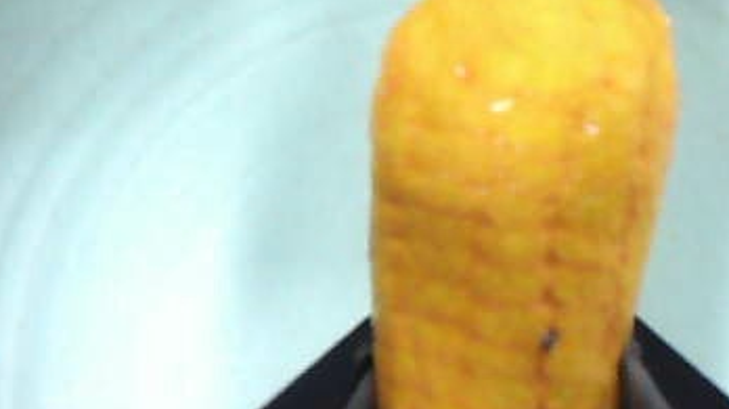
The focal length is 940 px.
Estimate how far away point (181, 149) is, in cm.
16.5
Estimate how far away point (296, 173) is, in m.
0.17
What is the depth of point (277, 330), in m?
0.17
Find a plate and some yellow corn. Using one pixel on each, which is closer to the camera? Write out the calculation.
Plate: pixel (97, 233), depth ≈ 16.6 cm
Yellow corn: pixel (526, 99), depth ≈ 9.8 cm
Depths: 9.8 < 16.6
Answer: yellow corn
